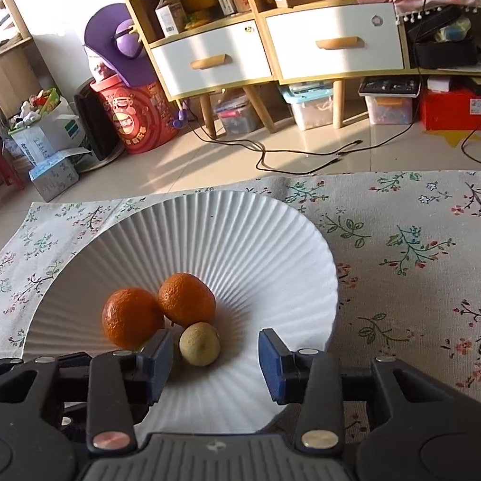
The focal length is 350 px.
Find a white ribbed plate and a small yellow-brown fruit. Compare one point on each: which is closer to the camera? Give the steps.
White ribbed plate: pixel (265, 236), depth ≈ 23.5 cm
Small yellow-brown fruit: pixel (199, 343), depth ≈ 19.2 cm
Compare the depths: 19.2 < 23.5
Closer to the camera: small yellow-brown fruit
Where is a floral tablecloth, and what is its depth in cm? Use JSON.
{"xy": [455, 274], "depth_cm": 18.9}
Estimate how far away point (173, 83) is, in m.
1.069
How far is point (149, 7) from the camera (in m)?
0.927
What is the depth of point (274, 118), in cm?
113.2
